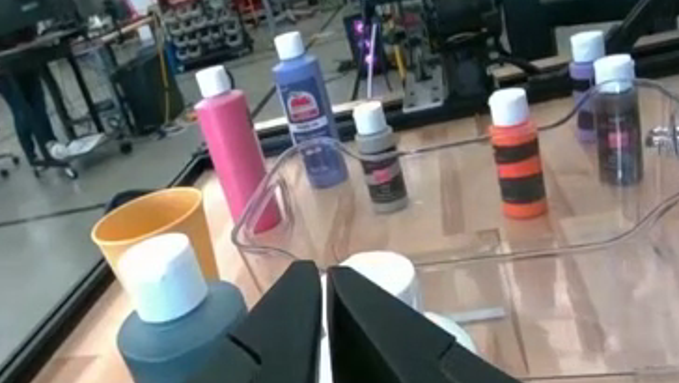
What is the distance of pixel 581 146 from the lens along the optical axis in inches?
18.68

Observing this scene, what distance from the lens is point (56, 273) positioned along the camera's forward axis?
2188 mm

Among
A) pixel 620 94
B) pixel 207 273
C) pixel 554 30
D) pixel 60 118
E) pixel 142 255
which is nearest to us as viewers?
pixel 142 255

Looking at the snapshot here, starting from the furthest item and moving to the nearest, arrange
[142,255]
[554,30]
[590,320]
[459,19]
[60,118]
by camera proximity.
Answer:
[60,118]
[554,30]
[459,19]
[590,320]
[142,255]

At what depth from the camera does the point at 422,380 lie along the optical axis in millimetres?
67

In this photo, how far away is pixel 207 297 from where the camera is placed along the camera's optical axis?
22.8 centimetres

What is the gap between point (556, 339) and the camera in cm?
29.2

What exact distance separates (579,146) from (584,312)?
205 millimetres

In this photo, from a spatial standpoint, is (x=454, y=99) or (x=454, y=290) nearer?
(x=454, y=290)

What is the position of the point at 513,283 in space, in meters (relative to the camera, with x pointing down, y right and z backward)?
(0.047, 0.088, -0.322)

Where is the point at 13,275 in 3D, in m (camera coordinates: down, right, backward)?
(0.335, -1.293, -2.260)

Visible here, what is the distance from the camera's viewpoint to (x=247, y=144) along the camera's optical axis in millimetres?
551

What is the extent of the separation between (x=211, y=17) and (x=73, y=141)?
1.290 meters

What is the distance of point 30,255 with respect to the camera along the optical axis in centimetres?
236.0

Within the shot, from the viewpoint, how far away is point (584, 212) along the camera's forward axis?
17.74 inches

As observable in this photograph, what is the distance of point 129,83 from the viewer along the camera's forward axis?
3.539 meters

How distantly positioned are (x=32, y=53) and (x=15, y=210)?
92.0 cm

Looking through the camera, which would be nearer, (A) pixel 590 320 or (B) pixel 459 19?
(A) pixel 590 320

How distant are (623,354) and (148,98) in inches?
143.71

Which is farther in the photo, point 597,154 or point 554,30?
point 554,30

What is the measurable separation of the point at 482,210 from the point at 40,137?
3464mm

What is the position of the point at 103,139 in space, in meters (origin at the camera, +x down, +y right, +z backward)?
(-0.303, -1.373, -3.368)

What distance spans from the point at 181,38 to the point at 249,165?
150.21 inches
